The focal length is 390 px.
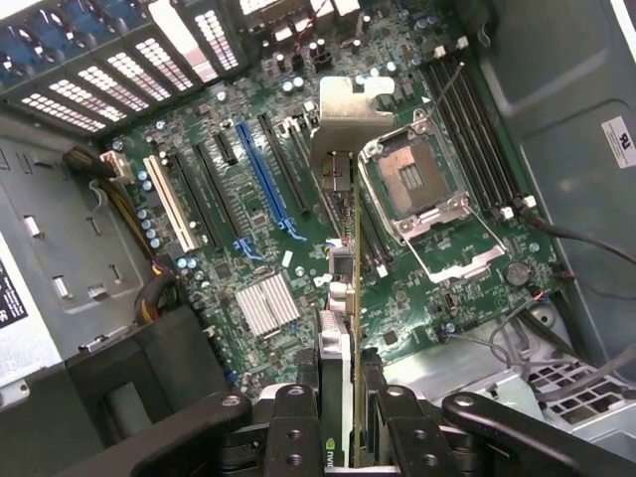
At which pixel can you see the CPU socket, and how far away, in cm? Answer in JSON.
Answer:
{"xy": [423, 184], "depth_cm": 33.6}

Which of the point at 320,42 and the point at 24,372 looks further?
the point at 320,42

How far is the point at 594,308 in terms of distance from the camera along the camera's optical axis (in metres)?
0.32

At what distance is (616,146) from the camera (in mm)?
233

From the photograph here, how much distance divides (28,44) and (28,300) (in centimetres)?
14.4

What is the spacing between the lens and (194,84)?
0.32 meters

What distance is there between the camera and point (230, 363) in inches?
13.60

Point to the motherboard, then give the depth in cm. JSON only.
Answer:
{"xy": [248, 198], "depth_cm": 33.9}

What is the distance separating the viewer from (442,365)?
35.8cm

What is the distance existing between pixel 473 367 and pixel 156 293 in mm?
279

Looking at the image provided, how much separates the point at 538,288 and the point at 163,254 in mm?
322

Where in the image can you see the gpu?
[342, 298]

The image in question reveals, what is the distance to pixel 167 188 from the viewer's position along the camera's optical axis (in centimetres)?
32.6

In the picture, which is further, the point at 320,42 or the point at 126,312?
the point at 320,42

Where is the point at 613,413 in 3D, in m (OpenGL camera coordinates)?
(0.205, -0.118, -0.268)

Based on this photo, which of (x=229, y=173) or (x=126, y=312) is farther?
(x=229, y=173)

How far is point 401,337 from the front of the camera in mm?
344

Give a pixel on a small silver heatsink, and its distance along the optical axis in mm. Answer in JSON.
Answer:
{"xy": [266, 300], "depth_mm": 335}

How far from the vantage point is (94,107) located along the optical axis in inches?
11.39

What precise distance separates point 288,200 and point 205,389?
16.4cm

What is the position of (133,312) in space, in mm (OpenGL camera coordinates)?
(-134, -50, -284)
